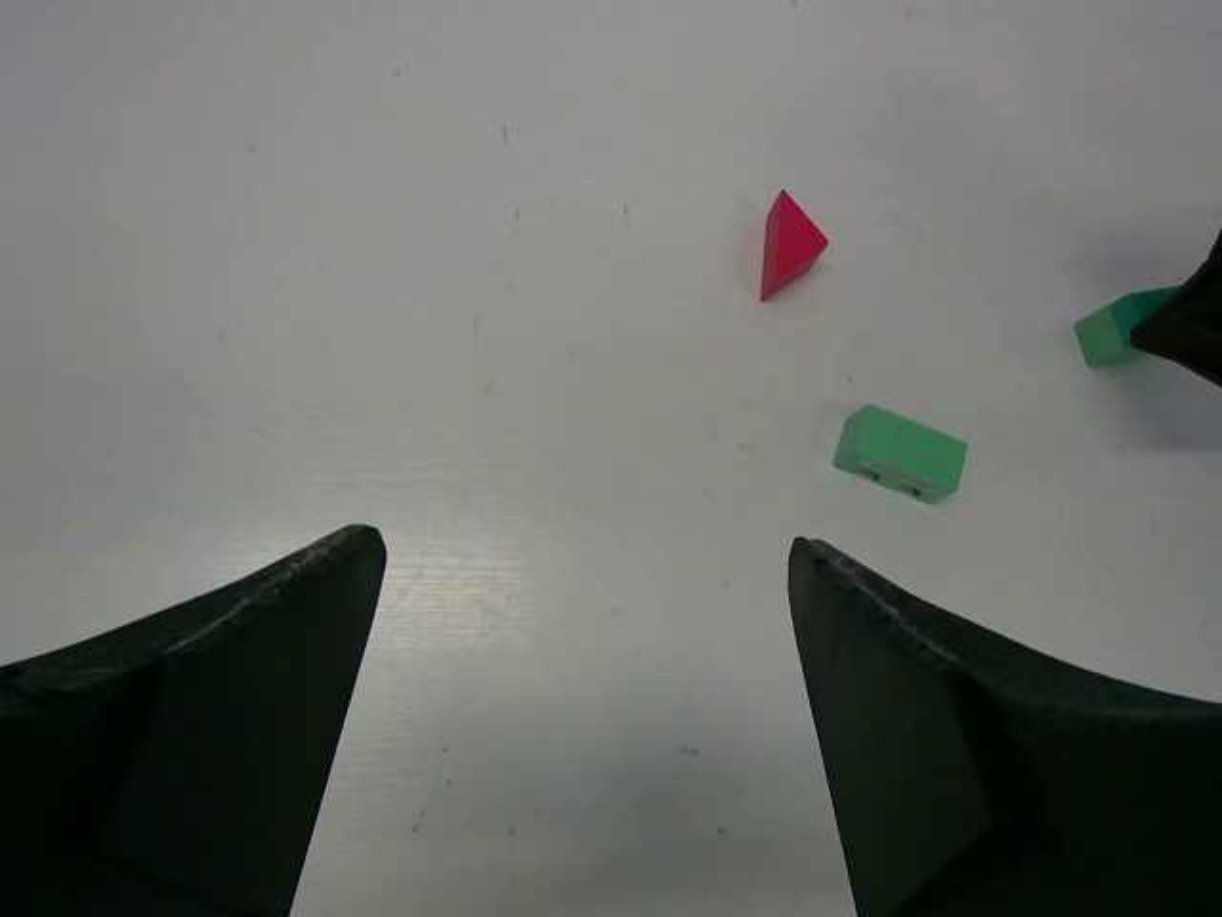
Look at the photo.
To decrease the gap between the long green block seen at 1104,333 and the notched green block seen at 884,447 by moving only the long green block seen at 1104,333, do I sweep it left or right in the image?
left
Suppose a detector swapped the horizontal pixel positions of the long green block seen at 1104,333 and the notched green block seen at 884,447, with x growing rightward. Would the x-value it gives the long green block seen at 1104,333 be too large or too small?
too small
